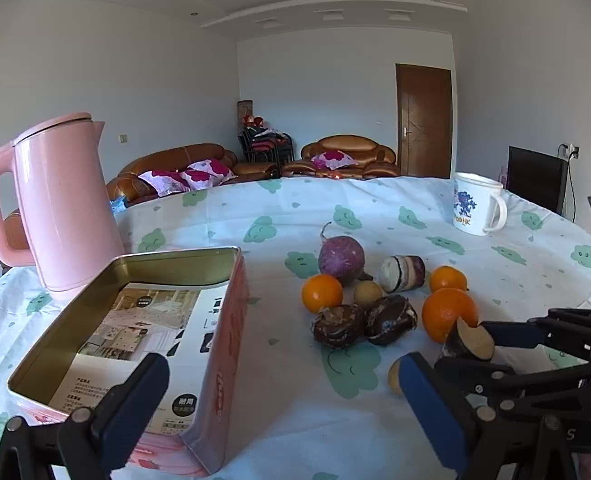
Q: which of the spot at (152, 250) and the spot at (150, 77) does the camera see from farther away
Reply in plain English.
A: The spot at (150, 77).
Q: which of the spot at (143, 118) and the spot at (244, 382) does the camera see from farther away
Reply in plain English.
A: The spot at (143, 118).
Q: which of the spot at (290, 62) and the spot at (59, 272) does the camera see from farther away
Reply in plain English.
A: The spot at (290, 62).
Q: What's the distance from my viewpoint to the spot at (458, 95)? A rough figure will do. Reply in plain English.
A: Depth: 11 feet.
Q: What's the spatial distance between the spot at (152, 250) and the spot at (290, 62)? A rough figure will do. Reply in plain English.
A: Best guess: 15 feet.
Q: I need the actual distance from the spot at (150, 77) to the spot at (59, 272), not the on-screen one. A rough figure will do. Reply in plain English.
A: approx 11 feet
